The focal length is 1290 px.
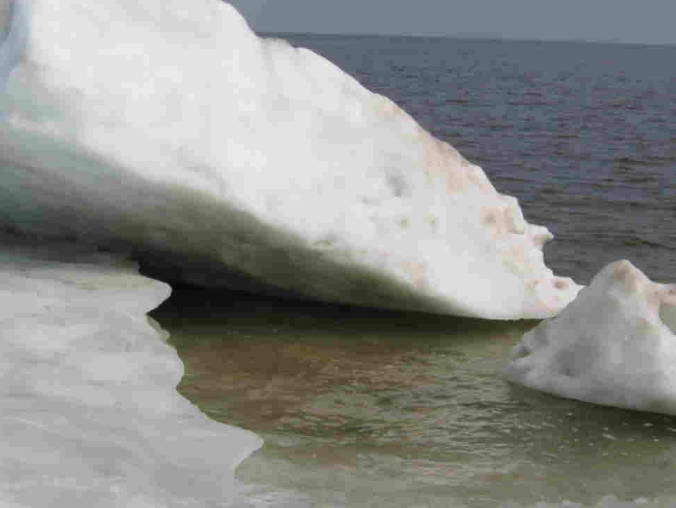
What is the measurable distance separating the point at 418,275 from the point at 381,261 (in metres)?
0.19

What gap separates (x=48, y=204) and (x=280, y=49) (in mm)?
1178

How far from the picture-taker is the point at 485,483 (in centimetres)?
352

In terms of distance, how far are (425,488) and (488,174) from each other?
973 cm

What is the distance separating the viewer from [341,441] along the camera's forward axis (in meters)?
3.87

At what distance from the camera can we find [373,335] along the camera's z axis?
209 inches

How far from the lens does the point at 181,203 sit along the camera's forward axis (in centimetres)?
505

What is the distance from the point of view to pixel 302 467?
3518 millimetres

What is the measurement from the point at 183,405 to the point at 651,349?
62.6 inches

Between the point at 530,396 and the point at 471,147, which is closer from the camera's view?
the point at 530,396

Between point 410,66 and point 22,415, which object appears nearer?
point 22,415

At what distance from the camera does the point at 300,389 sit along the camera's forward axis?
14.6 ft

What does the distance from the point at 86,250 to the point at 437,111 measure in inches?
711

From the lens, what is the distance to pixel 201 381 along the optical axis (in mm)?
4467

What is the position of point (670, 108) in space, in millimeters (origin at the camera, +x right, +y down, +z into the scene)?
(6955, -3049, 27292)

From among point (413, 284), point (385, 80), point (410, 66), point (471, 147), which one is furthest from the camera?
point (410, 66)

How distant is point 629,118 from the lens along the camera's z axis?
2328 cm

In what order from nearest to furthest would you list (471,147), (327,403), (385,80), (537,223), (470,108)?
1. (327,403)
2. (537,223)
3. (471,147)
4. (470,108)
5. (385,80)

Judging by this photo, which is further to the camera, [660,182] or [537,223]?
[660,182]

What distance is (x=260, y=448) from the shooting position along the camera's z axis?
3.64 m

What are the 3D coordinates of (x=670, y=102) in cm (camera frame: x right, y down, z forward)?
(767, -349, 3005)

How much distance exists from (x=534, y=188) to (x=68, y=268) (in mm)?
6873

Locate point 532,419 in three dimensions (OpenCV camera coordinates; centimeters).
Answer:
(64, 54, 424)
